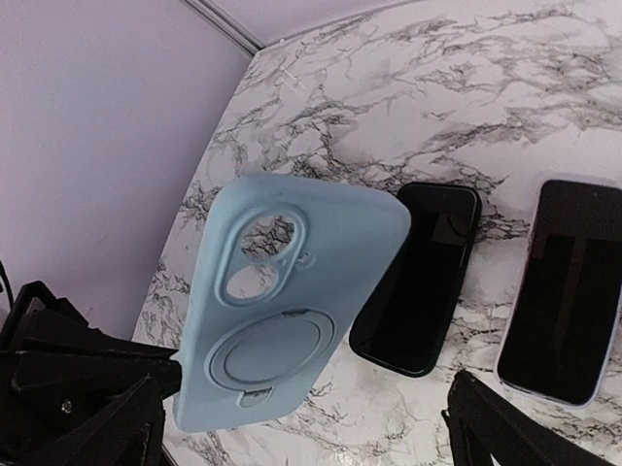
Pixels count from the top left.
> How far off are the gripper fingertips from the black phone at column 418, row 276?
(a) 0.174 meters
(b) 0.122 meters
(c) 0.247 meters
a
> you're the gripper. is the pale-edged phone at column 564, row 291 less than 0.12 meters from your fingertips?
(a) Yes
(b) No
b
